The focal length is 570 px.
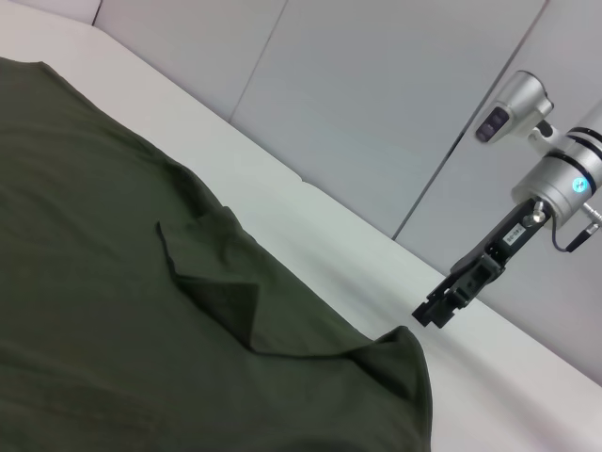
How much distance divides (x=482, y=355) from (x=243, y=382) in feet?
1.250

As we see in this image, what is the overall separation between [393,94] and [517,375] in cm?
45.8

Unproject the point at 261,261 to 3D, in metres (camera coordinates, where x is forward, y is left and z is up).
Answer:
(0.600, 0.036, -0.033)

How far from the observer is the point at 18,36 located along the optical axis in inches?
34.36

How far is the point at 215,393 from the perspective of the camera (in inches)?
15.49

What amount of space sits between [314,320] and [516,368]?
0.316 metres

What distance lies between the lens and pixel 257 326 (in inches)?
19.39

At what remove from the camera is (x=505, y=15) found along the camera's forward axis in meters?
0.823

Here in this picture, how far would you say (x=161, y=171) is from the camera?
0.688 meters

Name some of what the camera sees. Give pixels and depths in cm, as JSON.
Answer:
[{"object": "grey wall panel", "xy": [376, 94], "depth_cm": 92.2}]

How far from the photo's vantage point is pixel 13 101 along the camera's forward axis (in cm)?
65.7

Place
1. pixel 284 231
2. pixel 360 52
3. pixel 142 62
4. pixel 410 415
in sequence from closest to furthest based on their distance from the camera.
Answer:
1. pixel 410 415
2. pixel 284 231
3. pixel 360 52
4. pixel 142 62

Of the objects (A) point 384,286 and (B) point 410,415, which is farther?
(A) point 384,286

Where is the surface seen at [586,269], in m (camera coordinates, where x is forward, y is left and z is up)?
(0.815, -0.410, -0.056)

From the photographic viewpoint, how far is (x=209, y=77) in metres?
1.074

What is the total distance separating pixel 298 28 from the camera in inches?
38.42

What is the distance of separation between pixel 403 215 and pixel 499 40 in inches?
11.39
